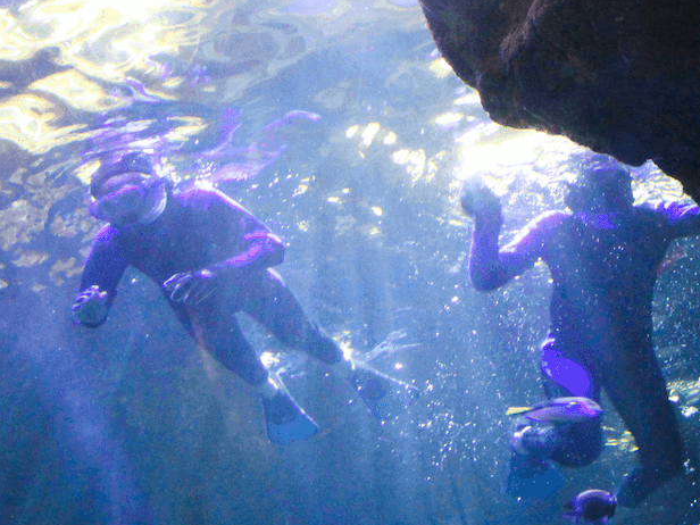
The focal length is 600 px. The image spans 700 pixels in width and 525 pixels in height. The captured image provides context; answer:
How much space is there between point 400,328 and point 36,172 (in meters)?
12.2

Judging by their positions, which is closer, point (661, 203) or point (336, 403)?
point (661, 203)

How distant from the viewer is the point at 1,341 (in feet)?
36.1

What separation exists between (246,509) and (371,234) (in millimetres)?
7352

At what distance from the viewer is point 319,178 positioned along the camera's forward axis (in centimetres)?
1372

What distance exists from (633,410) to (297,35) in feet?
23.6

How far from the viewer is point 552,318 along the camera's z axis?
25.1 ft

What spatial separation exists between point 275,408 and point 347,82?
6.24 m

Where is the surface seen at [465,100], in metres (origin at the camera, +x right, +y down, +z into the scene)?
(2.15, -3.15, 12.38)

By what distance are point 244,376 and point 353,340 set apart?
11.2 meters

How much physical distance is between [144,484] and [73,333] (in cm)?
341

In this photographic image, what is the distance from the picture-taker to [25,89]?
28.2 ft

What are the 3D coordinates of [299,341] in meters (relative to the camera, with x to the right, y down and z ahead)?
(-0.77, 1.14, 8.59)

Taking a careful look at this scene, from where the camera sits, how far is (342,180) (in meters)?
13.9

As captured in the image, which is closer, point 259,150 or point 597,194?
point 597,194

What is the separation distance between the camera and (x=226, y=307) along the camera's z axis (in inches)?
312

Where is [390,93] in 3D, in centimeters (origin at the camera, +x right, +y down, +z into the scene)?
(68, -325, 1202)

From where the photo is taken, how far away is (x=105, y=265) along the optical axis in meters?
7.36

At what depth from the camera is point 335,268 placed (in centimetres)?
1653

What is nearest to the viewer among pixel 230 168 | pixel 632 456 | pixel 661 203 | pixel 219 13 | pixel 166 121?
pixel 661 203

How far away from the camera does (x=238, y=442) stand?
12.0 metres

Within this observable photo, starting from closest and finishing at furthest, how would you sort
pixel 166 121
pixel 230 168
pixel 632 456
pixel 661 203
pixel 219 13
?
pixel 661 203 → pixel 219 13 → pixel 166 121 → pixel 230 168 → pixel 632 456

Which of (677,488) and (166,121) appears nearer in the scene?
(166,121)
